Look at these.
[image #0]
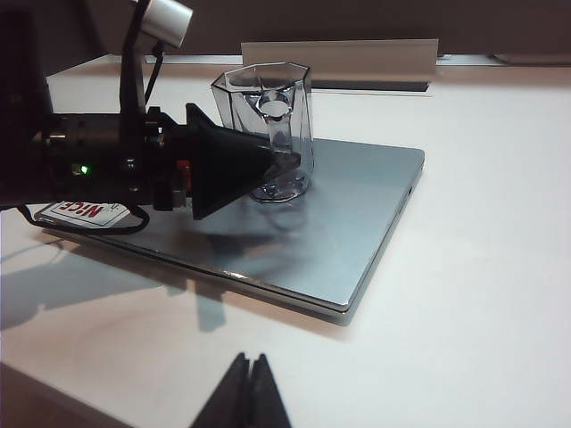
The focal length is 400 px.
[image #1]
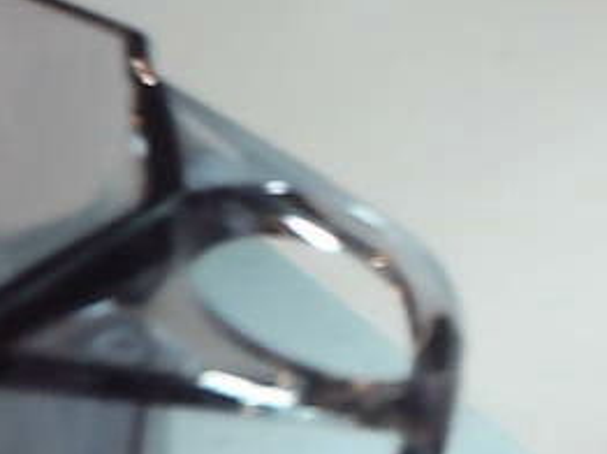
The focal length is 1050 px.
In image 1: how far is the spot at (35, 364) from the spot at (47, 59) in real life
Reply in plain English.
Close to 5.1 cm.
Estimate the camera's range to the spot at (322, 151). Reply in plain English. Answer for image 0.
The spot at (322, 151) sits about 43.8 cm away.
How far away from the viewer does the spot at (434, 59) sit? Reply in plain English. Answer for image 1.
About 39.9 cm from the camera.
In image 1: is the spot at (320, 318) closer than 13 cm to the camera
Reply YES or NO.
NO
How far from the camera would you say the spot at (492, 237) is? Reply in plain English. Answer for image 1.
Around 30.6 cm.
